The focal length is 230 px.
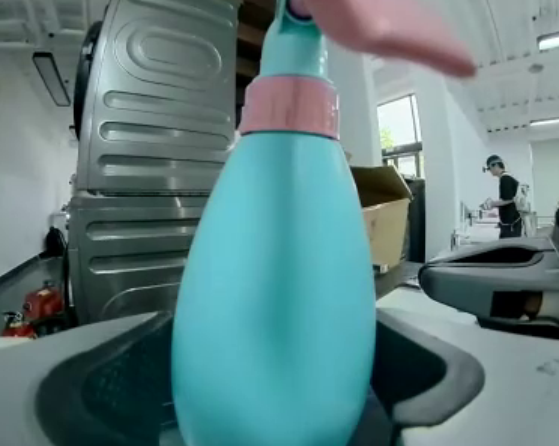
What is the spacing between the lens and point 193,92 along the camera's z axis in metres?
0.61

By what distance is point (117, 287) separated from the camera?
0.53 metres

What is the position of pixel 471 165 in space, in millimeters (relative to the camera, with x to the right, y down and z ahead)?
(3785, -1049, 3679)

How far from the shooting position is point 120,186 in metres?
0.52

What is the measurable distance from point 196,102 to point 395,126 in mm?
5985

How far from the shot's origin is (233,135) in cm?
71.1

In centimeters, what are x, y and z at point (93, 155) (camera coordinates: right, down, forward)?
(-47.8, -16.9, 46.3)

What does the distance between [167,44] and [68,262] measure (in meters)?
0.73

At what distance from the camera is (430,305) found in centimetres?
56.2

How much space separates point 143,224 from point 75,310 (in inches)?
12.22

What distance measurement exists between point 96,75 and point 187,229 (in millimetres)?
516

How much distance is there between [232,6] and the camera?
650 mm

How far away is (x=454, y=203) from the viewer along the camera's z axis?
4.907ft

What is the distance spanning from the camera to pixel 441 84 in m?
1.42

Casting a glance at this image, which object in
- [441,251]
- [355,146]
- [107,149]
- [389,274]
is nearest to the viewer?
[107,149]

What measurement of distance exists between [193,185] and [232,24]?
64.2 cm

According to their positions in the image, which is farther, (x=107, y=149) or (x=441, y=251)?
(x=441, y=251)

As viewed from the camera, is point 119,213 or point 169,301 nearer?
point 119,213

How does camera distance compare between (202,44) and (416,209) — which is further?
(416,209)

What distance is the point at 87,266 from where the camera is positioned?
47.6 centimetres

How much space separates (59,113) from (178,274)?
12.212 ft

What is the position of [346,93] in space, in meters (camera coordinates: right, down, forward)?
(0.411, -0.768, 1.216)

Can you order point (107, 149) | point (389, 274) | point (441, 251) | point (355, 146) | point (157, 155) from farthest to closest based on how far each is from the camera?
point (441, 251), point (355, 146), point (389, 274), point (157, 155), point (107, 149)
